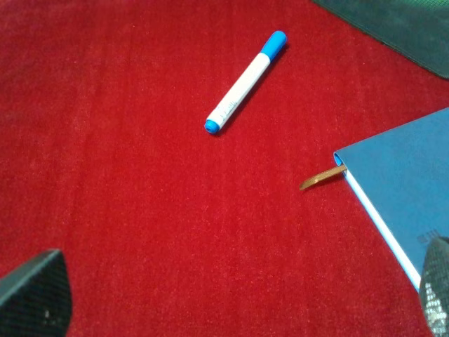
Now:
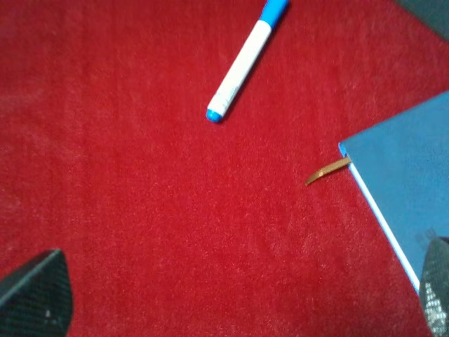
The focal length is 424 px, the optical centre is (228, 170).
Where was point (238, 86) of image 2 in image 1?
[237, 104]
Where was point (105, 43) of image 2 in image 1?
[124, 79]
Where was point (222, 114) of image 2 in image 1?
[220, 128]
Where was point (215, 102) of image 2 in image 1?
[214, 115]
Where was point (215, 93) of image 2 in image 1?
[215, 109]
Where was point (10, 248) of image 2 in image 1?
out of view
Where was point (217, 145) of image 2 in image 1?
[213, 153]
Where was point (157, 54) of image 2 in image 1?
[167, 87]
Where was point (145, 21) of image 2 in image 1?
[161, 65]
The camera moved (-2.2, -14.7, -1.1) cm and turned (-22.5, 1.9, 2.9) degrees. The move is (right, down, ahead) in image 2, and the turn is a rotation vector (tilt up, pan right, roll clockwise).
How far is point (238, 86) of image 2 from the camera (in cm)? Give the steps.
Same point in image 1: (237, 104)
Lens distortion: small
Corrected for the turn = (237, 104) rotated by (22.5, -1.9, -2.9) degrees = (214, -88)
Parallax in y = -88 - 86 = -174 px
Pixels from centre = -88 - 170 = -258 px
Depth = (focal length * move down - pixels from centre * move ahead) / parallax = (424 * (-14.7) - (-258) * (-1.1)) / (-174) = (-6232.8 - 283.8) / (-174) = -6516.6 / (-174) = 37.5 cm
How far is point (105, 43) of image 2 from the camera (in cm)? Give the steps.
Same point in image 1: (124, 79)
Lens distortion: small
Corrected for the turn = (124, 79) rotated by (22.5, -1.9, -2.9) degrees = (78, -117)
Parallax in y = -117 - 43 = -160 px
Pixels from centre = -117 - 170 = -287 px
Depth = (focal length * move down - pixels from centre * move ahead) / parallax = (424 * (-14.7) - (-287) * (-1.1)) / (-160) = (-6232.8 - 315.7) / (-160) = -6548.5 / (-160) = 40.9 cm
